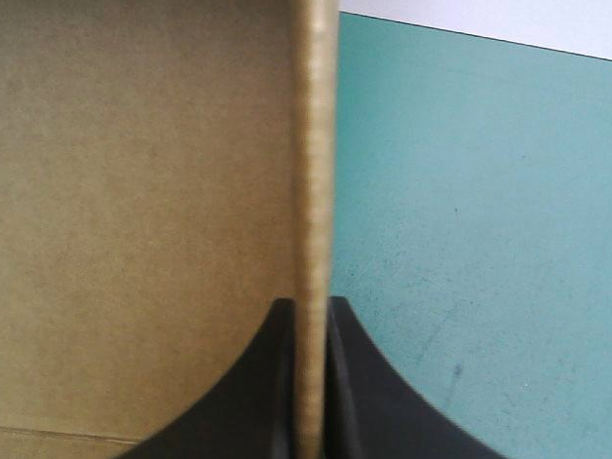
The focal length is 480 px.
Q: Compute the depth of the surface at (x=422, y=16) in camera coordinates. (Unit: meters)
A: 0.555 m
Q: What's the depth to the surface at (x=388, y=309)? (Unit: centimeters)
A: 43.4 cm
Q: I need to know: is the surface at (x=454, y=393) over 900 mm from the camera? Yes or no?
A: no
